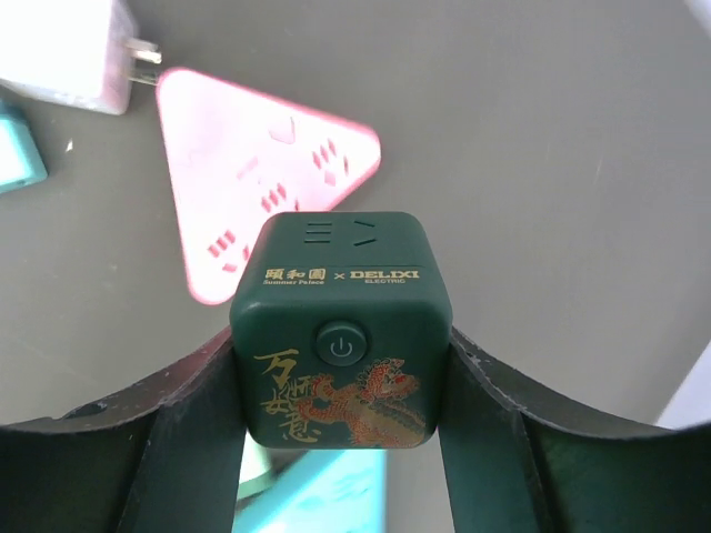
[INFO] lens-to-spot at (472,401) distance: 9.8 centimetres
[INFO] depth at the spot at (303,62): 29.4 centimetres
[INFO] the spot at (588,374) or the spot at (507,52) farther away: The spot at (588,374)
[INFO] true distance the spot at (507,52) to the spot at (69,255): 34.0 centimetres
